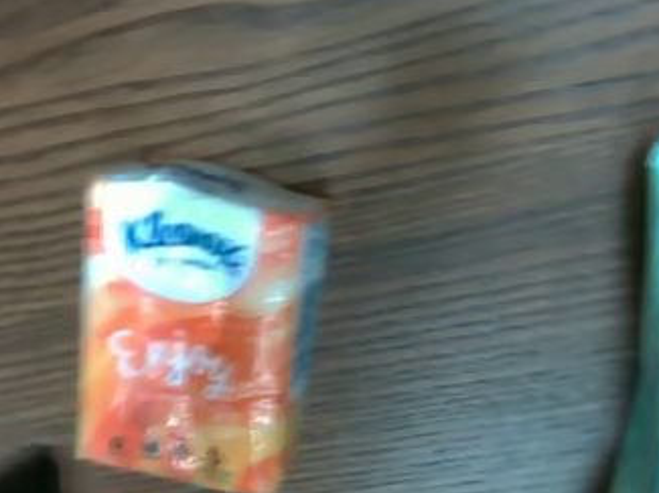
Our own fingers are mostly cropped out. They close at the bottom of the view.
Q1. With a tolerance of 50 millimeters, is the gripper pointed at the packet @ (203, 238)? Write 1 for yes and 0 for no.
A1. 1

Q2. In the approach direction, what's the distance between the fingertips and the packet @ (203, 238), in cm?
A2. approximately 6.2 centimeters

